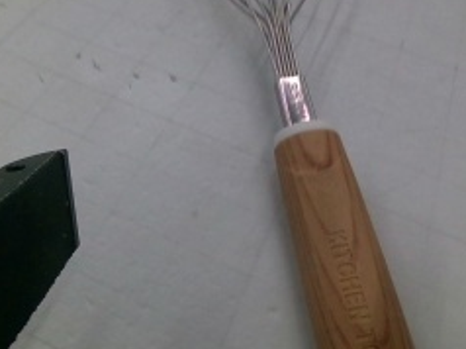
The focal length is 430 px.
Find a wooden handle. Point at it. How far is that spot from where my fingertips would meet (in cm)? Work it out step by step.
Where the fingertips would meet: at (271, 173), depth ≈ 11.4 cm
Wooden handle: at (361, 326), depth ≈ 10.4 cm
Forward = object depth - fingertip depth = 10.4 - 11.4 = -1.0 cm
Right of the fingertips ≈ 2.1 cm
Down from the fingertips ≈ 3.7 cm
Straight-line distance = √(forward² + right² + down²) = √((-1.0)² + 2.1² + 3.7²) = 4.4 cm
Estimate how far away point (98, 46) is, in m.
0.173
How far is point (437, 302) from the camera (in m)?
0.126
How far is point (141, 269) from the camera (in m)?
0.124
